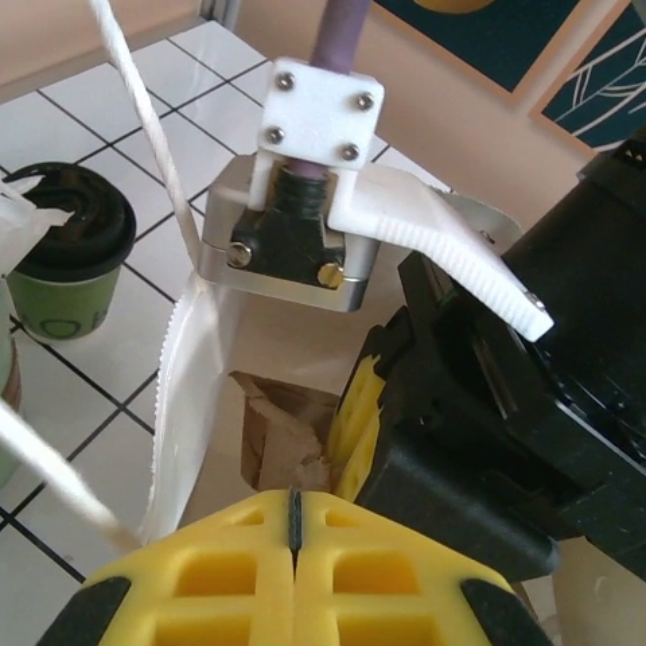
Input: How far to the left or right of where the gripper is pointing is the black round lid at column 92, row 245 (m)? No need to be exact.
Output: Left by 0.12 meters.
Input: how far forward along the gripper's axis is the black round lid at column 92, row 245 relative to the finger tips
Give it in m. No need to be exact.
Output: 0.23 meters.
